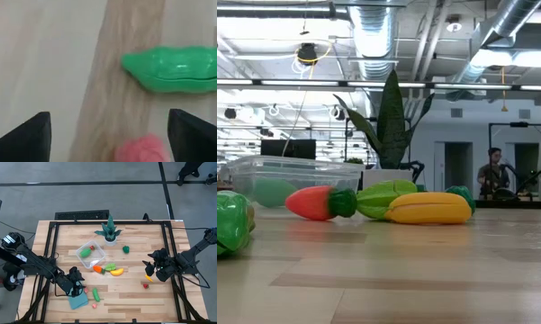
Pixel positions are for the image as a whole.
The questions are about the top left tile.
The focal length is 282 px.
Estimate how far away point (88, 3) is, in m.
0.209
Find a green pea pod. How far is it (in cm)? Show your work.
Location: (187, 68)
Edges: (184, 46), (186, 91)
Size in pixels = sqrt((186 - 184)**2 + (91 - 46)**2) = 45 px
Physical size ~ 2.9 cm
Depth = focal length * physical size / size in pixels = 282 * 2.9 / 45 = 18.2 cm
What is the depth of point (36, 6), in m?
0.198
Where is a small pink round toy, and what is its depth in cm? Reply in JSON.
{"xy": [143, 154], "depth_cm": 15.4}
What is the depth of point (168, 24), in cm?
21.8
